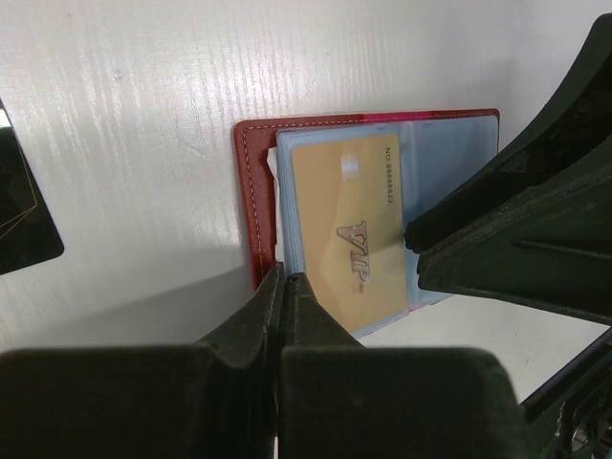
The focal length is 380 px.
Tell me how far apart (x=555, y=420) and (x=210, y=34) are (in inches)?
16.11

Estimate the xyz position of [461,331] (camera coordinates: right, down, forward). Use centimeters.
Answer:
(9.7, 6.2, 23.6)

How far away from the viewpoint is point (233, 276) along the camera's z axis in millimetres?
147

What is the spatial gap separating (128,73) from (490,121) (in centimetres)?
17.5

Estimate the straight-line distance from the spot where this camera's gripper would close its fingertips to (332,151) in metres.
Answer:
0.05

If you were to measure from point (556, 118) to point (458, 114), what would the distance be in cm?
5.4

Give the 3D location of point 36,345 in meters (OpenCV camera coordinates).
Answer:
(-0.085, 0.035, 0.116)

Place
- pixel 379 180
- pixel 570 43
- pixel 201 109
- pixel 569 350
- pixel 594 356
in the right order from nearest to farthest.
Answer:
pixel 201 109 < pixel 379 180 < pixel 570 43 < pixel 569 350 < pixel 594 356

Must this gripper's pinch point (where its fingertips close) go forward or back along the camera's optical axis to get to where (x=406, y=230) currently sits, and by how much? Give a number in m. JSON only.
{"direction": "forward", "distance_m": 0.024}

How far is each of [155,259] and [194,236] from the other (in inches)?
0.61

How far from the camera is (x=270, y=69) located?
141 millimetres

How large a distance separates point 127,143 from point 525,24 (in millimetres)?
232

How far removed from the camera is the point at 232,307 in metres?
0.15

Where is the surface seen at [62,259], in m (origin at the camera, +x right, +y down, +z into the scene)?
(-0.077, 0.008, 0.116)

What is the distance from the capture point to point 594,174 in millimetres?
116

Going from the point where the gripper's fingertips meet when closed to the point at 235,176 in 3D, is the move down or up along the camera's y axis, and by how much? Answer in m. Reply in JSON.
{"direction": "up", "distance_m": 0.040}

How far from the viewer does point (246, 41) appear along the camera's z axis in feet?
0.44

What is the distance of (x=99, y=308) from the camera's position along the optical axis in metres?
0.12

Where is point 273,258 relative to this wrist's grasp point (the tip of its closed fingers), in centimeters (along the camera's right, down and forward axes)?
(-0.7, -0.9, 0.1)

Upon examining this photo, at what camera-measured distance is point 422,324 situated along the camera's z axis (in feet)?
0.70

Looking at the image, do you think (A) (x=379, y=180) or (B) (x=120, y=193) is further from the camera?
(A) (x=379, y=180)

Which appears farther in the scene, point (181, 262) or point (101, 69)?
point (181, 262)

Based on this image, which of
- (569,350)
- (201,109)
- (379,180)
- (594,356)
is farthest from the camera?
(594,356)

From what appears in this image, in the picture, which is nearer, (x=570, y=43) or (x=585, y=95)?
(x=585, y=95)

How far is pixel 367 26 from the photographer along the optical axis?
0.16 metres

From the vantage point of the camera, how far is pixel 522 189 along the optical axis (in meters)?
0.16

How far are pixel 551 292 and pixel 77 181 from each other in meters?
0.17
